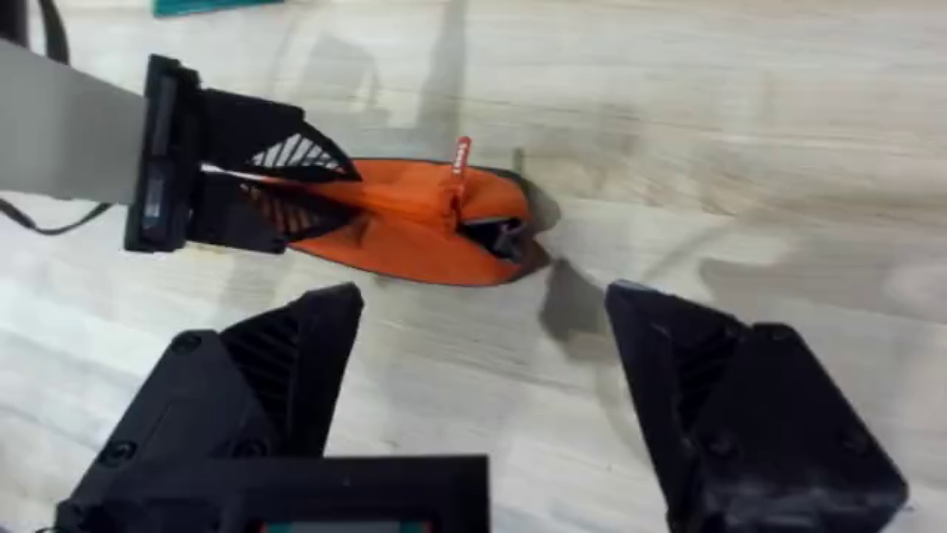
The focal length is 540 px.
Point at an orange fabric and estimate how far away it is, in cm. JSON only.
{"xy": [400, 242], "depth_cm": 35.1}
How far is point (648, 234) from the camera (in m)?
0.359
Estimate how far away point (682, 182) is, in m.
0.351
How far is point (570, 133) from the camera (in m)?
0.379
